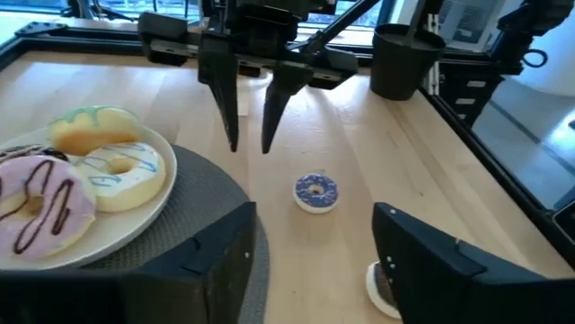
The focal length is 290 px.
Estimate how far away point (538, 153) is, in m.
1.76
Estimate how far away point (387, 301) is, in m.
0.24
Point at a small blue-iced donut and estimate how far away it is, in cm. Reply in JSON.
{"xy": [316, 194], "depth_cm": 31.0}
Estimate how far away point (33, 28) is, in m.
0.52
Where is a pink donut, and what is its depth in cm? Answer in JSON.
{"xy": [47, 193], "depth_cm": 22.7}
